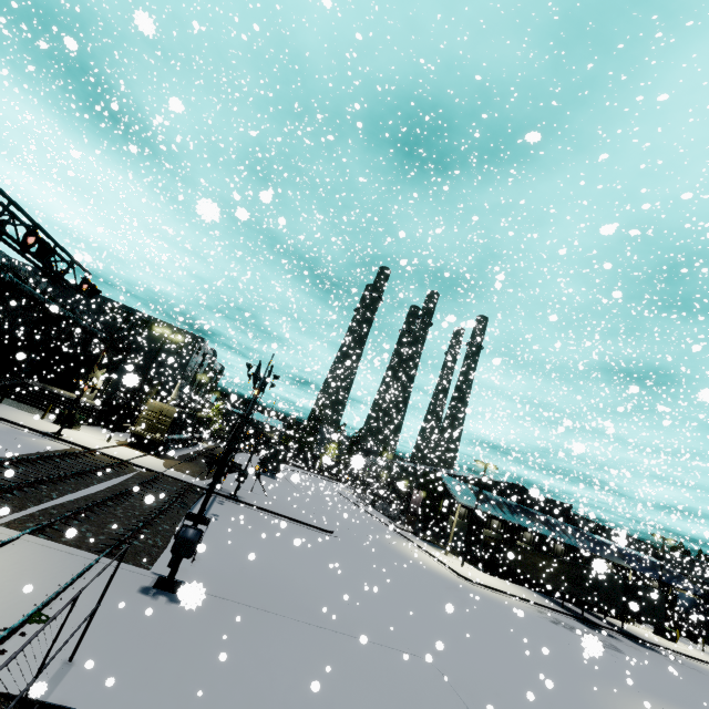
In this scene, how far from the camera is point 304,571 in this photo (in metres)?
16.5

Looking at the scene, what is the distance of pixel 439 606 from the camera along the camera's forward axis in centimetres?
1905

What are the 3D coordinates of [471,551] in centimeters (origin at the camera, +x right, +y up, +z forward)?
(1429, -2404, 4334)

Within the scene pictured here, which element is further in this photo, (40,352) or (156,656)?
(40,352)

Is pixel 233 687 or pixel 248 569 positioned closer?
pixel 233 687

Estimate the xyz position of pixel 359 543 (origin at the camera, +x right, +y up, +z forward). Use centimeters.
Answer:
(39, -1466, 2752)

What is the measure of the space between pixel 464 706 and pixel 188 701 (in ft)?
25.2

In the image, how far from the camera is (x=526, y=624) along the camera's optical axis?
73.5ft

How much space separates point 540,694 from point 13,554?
57.6ft

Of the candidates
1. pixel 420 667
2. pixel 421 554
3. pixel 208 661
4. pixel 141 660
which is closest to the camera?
pixel 141 660

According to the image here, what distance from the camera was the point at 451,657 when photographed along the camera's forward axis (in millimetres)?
13250

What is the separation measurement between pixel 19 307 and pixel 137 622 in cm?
3840

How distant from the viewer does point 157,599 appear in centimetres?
921

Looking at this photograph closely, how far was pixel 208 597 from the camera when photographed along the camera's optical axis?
33.8ft

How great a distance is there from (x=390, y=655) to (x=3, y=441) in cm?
2162

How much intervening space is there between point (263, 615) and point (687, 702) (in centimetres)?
2453

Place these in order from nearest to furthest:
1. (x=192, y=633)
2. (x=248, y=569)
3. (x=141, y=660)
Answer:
(x=141, y=660) < (x=192, y=633) < (x=248, y=569)

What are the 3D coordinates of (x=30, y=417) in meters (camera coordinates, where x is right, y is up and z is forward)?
(-23.89, -4.62, 26.14)

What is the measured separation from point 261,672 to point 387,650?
505 cm

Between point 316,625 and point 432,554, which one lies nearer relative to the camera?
point 316,625

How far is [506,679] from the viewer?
519 inches

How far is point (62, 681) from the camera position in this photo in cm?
585

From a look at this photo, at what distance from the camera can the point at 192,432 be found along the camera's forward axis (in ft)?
142
